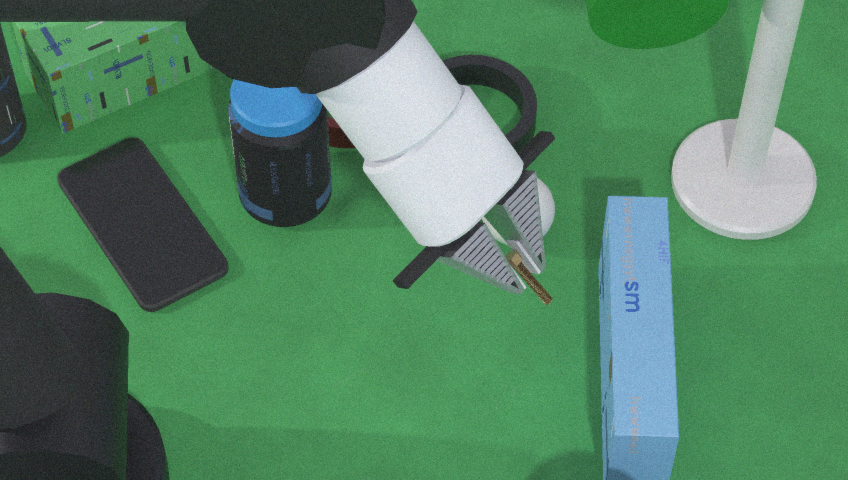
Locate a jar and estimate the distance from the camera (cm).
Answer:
(280, 153), 133.6 cm

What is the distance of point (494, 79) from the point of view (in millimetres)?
1482

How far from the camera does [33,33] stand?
4.693 ft

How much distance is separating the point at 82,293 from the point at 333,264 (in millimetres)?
180

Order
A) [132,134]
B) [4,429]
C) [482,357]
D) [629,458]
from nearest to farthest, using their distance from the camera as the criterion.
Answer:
[4,429]
[629,458]
[482,357]
[132,134]

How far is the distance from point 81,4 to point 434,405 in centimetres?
47.9

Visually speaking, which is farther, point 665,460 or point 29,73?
point 29,73

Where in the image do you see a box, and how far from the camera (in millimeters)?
(103, 64), 1430 millimeters

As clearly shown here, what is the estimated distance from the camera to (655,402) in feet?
4.026

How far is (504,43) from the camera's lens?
1517mm

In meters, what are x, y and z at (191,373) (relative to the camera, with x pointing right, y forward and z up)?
(-0.161, 1.343, -0.093)

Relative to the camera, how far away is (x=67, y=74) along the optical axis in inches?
55.80

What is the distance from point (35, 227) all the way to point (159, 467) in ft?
0.806

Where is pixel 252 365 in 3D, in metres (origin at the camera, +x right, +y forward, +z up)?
(-0.119, 1.346, -0.087)

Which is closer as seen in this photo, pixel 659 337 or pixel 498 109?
pixel 659 337

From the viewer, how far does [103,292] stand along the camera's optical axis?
138.1 centimetres

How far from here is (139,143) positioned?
144.9cm

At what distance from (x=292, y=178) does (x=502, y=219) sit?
0.952 ft

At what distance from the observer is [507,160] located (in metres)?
1.084
